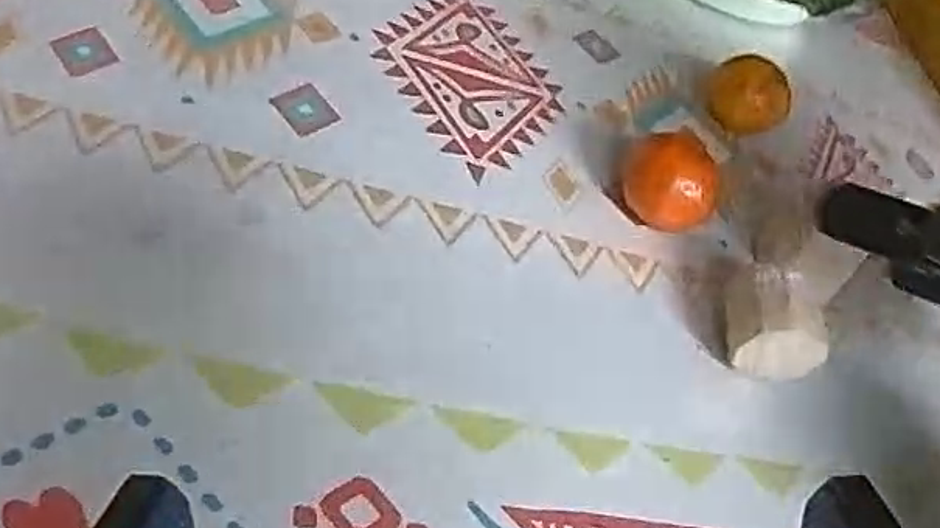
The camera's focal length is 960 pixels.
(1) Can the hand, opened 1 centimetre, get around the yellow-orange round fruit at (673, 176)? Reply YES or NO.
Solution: NO
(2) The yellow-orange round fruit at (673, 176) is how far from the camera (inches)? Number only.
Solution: 11.8
